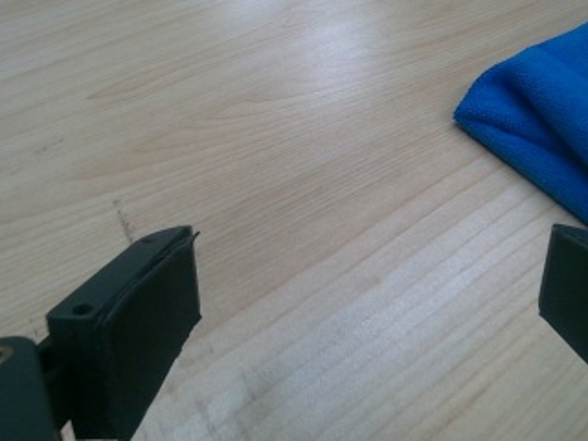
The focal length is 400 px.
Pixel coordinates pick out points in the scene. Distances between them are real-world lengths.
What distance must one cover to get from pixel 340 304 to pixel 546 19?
0.24 metres

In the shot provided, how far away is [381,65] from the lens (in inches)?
9.06

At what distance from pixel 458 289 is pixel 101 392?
128 mm

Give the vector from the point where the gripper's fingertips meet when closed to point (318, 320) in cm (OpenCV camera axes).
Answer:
(-0.9, 3.0, 3.7)

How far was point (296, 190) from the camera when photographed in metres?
0.18

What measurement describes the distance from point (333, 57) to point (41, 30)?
0.19 meters

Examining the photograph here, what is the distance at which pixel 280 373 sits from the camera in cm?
14.0

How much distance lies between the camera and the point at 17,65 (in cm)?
25.4

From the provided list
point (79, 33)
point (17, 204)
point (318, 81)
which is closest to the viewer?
point (17, 204)

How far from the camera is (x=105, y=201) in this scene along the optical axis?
190 mm

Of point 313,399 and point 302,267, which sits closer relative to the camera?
point 313,399

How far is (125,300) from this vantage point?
0.226 feet

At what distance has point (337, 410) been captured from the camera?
0.433ft

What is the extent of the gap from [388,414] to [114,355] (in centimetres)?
9.8

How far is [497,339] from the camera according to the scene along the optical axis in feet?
0.46

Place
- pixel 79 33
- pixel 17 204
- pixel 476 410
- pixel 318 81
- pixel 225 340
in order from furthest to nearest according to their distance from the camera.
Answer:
pixel 79 33
pixel 318 81
pixel 17 204
pixel 225 340
pixel 476 410

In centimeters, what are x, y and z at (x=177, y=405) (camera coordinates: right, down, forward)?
(-3.9, 6.3, 13.8)

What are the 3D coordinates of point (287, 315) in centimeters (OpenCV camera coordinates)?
(-0.2, 3.6, 15.2)

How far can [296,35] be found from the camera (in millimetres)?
252

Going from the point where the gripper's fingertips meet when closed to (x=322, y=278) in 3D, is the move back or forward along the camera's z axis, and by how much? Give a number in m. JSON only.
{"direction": "forward", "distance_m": 0.046}

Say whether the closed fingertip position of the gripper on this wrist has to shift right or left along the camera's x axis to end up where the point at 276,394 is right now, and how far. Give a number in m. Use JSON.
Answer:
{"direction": "left", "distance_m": 0.025}

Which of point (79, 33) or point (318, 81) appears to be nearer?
point (318, 81)

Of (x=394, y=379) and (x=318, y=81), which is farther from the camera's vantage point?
(x=318, y=81)

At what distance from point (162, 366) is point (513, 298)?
129 mm

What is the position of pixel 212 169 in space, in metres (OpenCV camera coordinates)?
(-0.039, -0.024, 0.195)

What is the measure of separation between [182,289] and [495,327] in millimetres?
115

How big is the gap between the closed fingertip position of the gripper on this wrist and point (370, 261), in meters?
0.05
